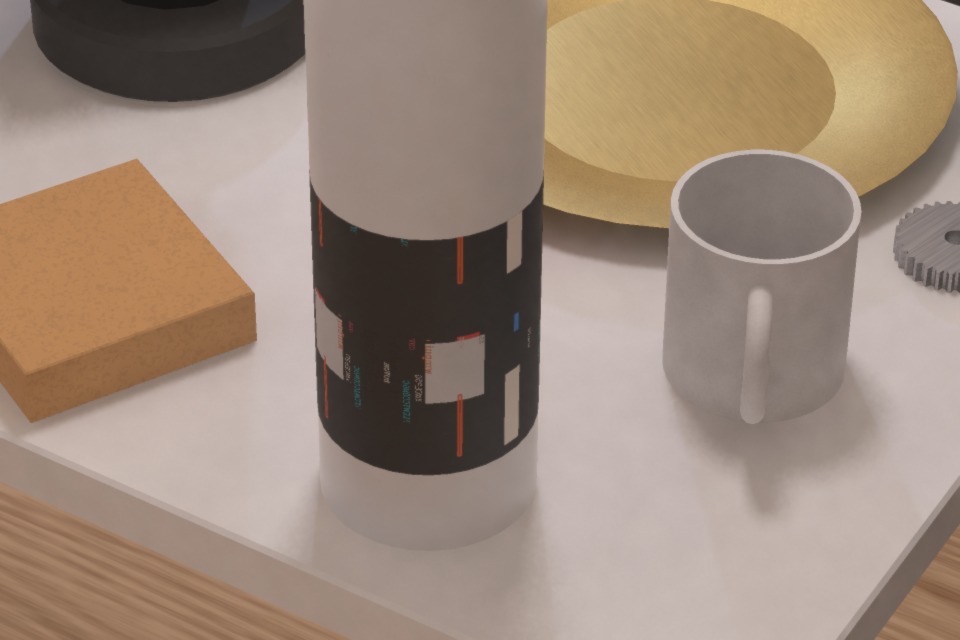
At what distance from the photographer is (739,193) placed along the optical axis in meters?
1.348

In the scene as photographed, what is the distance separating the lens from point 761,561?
4.153 ft

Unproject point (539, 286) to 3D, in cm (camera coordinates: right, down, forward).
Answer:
(2.3, -1.3, 123.0)

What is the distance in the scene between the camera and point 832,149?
146.6cm

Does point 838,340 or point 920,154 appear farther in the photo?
point 920,154

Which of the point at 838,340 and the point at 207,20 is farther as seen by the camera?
the point at 207,20

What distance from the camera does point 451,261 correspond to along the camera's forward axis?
1.179 metres

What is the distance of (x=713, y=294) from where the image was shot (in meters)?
1.296

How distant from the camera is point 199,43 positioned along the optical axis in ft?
4.875

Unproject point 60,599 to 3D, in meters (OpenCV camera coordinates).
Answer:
(-0.312, 0.208, 2.389)

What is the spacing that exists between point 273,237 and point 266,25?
12.4 cm

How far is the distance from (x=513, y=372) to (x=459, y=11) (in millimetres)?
170

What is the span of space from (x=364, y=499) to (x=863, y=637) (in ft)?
0.665

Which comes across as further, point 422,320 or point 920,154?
point 920,154

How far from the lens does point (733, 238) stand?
1.362 m

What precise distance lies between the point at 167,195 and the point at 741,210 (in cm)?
25.2

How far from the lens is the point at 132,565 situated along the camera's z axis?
2.418 meters
